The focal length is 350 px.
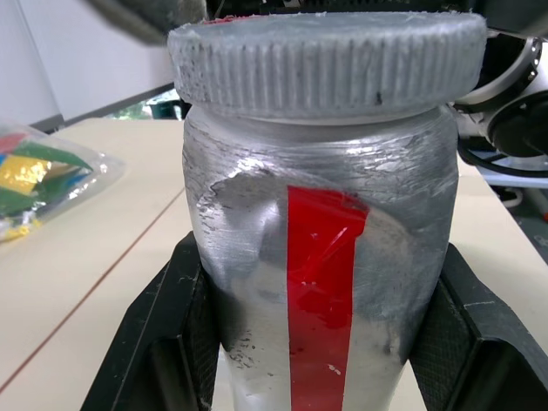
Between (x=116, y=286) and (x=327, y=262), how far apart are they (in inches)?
10.30

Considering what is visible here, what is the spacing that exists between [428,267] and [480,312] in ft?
0.038

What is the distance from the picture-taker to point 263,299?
63mm

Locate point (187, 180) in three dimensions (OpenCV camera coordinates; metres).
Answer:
(-0.016, -0.005, 0.065)

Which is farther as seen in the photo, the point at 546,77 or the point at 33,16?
the point at 33,16

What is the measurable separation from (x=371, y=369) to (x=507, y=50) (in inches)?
9.16

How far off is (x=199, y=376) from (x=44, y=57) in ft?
2.878

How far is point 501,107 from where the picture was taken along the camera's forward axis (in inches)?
9.08

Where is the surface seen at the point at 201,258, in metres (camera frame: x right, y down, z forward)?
(-0.015, 0.011, 0.070)

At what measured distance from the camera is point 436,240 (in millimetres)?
61

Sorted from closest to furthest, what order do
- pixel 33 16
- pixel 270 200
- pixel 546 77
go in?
pixel 270 200 → pixel 546 77 → pixel 33 16

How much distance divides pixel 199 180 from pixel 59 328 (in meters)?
0.242

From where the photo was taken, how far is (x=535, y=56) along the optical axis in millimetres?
212

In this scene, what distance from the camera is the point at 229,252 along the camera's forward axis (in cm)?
6.2

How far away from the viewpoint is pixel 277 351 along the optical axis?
6.8 cm

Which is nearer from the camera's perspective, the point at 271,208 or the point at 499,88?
the point at 271,208

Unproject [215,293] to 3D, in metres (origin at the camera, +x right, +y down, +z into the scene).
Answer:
(-0.012, 0.018, 0.070)

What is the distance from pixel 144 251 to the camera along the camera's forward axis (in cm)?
31.2

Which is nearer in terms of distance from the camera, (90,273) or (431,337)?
(431,337)

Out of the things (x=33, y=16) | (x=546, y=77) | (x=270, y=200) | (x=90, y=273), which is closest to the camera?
(x=270, y=200)

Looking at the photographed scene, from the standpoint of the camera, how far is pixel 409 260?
0.059 metres

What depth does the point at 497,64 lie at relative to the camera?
0.220m

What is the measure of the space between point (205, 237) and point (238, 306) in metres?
0.015
